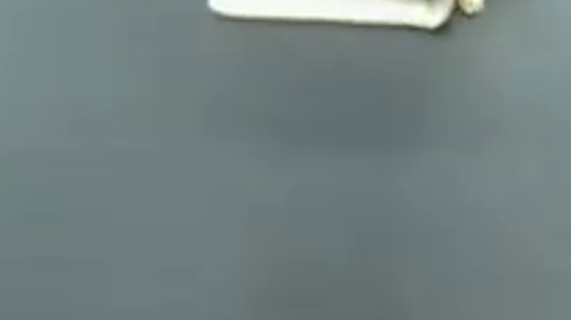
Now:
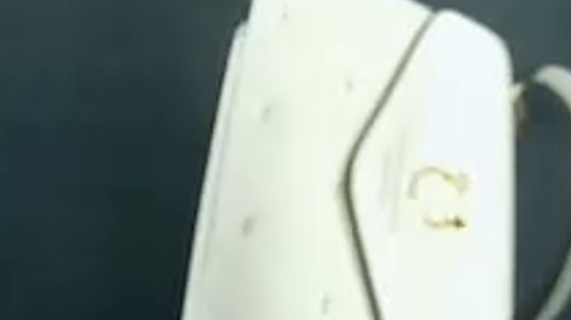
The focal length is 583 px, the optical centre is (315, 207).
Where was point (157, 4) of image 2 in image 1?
[224, 17]
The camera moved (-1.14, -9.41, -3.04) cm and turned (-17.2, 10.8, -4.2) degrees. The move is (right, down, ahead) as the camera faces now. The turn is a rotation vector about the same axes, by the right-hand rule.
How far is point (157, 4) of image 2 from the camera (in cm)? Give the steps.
In image 1: (224, 17)
Lens distortion: too large to triangulate
Estimated depth ≈ 28.7 cm
